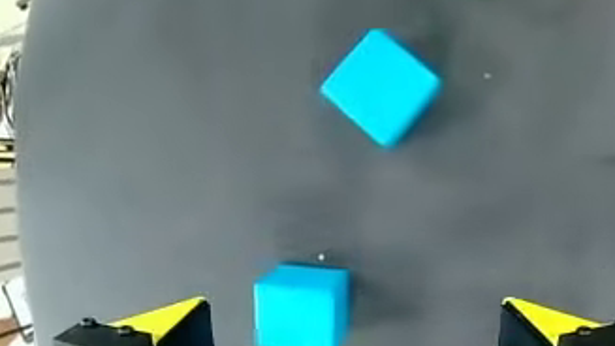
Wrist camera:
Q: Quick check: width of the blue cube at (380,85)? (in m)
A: 0.031
